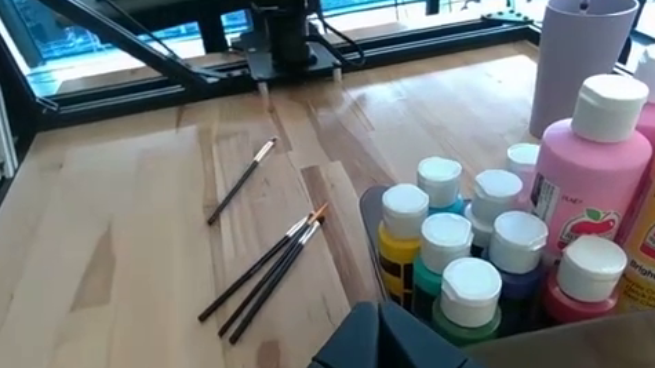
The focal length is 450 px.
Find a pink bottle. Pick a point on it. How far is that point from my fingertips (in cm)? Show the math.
Where the fingertips would meet: pixel (382, 317), depth ≈ 10.9 cm
Pink bottle: pixel (596, 153), depth ≈ 21.2 cm
Ahead = object depth - fingertip depth = 21.2 - 10.9 = 10.3 cm
Right of the fingertips ≈ 11.3 cm
Down from the fingertips ≈ -6.1 cm
Total distance = √(ahead² + right² + down²) = √(10.3² + 11.3² + (-6.1)²) = 16.5 cm
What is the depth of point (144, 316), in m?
0.345
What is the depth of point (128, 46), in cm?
55.9
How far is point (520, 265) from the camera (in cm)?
23.6
